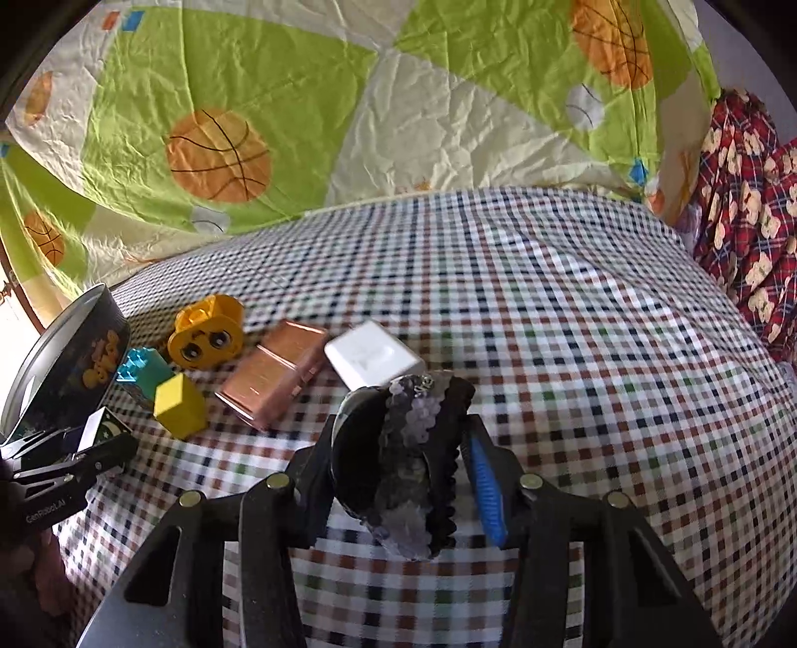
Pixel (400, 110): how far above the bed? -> ~12.7cm
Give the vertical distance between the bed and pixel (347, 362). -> ~2.0cm
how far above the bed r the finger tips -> ~1.9cm
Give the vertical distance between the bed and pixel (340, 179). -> ~4.6cm
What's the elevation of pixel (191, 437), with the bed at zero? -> ~0.0cm
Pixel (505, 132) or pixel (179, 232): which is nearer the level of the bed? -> Pixel (179, 232)
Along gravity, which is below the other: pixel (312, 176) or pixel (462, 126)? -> Pixel (312, 176)
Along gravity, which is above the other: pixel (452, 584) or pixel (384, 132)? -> Pixel (384, 132)
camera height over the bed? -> ~13.5cm
